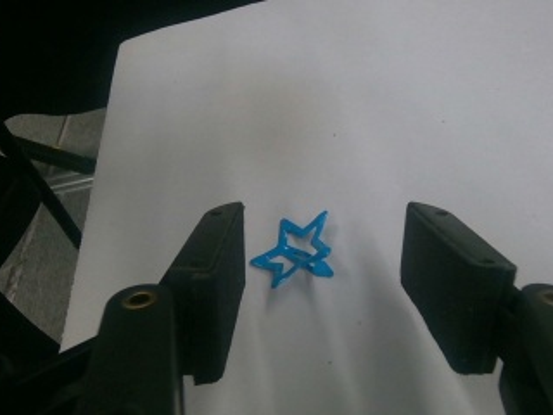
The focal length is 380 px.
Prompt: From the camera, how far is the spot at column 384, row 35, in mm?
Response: 202 mm from the camera.

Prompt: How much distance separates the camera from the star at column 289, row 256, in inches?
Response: 5.0 in.

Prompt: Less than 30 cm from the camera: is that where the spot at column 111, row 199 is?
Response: Yes

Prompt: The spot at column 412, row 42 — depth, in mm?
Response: 193 mm, roughly.

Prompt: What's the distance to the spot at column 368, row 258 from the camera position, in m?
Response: 0.124 m.

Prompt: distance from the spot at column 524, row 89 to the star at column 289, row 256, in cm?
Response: I get 12.7 cm.

